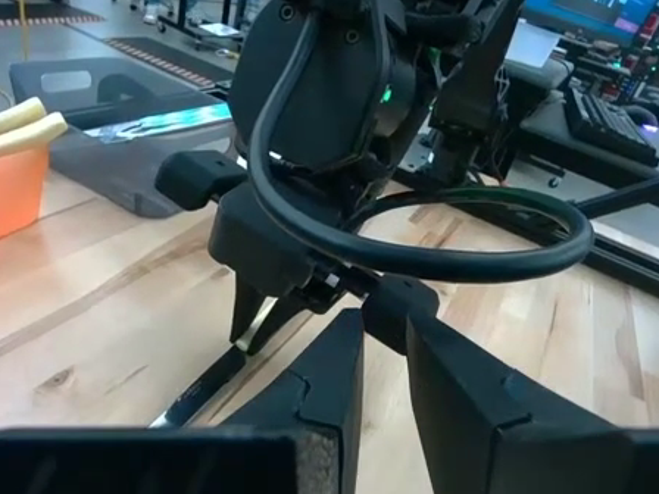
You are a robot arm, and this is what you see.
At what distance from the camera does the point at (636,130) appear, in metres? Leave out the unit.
0.971
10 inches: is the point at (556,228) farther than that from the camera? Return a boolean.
true
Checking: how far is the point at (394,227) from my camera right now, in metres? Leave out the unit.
0.536
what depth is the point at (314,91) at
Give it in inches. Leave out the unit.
7.0
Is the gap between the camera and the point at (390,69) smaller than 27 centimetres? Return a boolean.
true
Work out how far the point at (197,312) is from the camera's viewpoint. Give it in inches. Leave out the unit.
13.6
